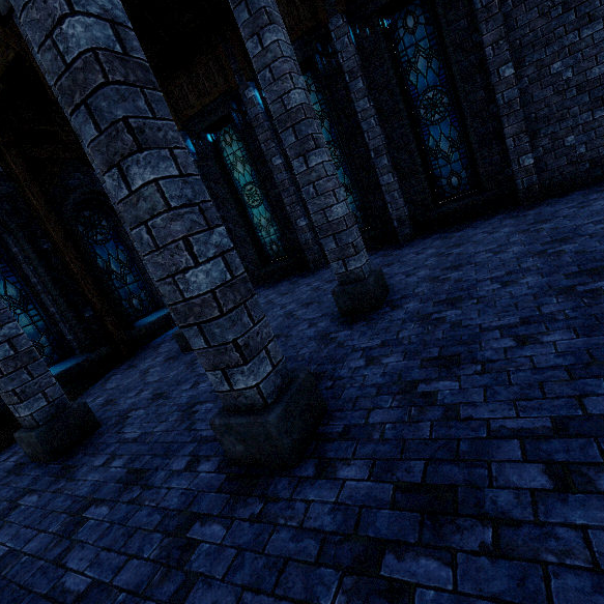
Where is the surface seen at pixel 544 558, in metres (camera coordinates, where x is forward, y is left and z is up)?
(1.46, -1.09, -1.15)

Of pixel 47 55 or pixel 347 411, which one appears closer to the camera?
pixel 47 55

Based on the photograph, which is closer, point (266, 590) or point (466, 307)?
point (266, 590)

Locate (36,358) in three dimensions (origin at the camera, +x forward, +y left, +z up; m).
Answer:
(4.81, 3.72, -0.79)

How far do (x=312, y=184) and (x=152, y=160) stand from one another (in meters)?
3.00

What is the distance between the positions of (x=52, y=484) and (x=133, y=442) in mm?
973

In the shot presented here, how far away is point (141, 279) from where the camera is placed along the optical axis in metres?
11.0

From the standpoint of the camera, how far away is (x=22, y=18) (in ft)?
6.99

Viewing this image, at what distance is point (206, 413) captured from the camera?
4198mm

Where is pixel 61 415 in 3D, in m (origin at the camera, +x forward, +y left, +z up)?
(4.84, 3.39, -1.61)

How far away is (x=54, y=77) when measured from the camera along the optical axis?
7.23 feet

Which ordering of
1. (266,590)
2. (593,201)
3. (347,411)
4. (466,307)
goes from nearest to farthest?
(266,590) → (347,411) → (466,307) → (593,201)

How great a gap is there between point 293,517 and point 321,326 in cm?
344

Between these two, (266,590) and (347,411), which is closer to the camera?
(266,590)

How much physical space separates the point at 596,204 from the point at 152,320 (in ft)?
35.9

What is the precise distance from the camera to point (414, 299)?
4.94 meters

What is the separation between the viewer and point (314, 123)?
473cm

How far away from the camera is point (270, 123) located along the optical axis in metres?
9.82

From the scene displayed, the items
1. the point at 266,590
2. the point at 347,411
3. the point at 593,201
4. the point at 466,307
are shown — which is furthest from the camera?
the point at 593,201

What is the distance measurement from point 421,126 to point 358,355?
286 inches

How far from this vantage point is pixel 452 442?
2.25 metres

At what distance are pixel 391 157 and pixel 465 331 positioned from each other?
672 cm

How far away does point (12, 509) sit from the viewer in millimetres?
3929
